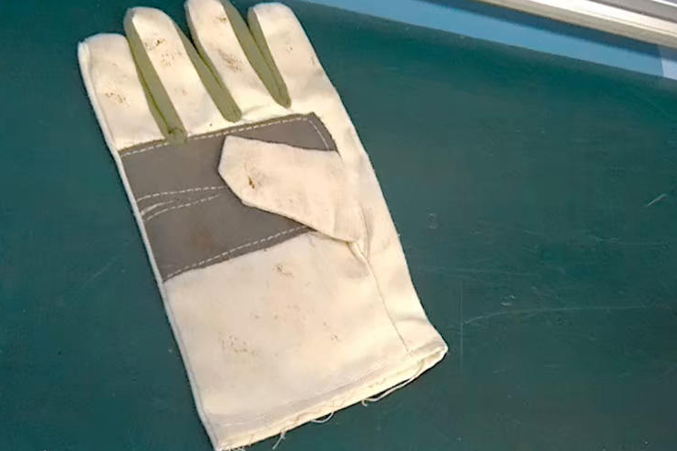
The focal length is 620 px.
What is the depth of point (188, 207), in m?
0.319
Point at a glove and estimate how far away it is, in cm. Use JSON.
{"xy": [304, 330], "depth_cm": 30.8}
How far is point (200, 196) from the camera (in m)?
0.323
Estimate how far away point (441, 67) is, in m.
0.419
